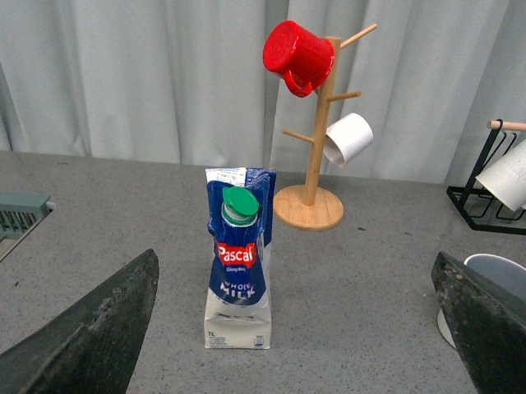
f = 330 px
1. What is the two-direction offset between the gripper axis and the cup seen at (x=300, y=57)?
1: right by 37 millimetres, down by 20 millimetres
2: right by 37 millimetres, up by 20 millimetres
3: left by 37 millimetres, up by 20 millimetres
4: left by 37 millimetres, down by 20 millimetres
2: right by 37 millimetres, up by 20 millimetres
2. Suppose you drive the end effector forward by 810 millimetres. Would you still come up short of the cup seen at (x=300, y=57)?
1: No
2: Yes
1: No
